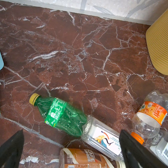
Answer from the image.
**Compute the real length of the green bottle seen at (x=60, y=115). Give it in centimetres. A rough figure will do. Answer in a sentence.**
I'd say 15 centimeters.

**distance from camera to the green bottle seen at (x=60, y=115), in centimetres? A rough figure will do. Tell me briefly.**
Somewhere near 25 centimeters.

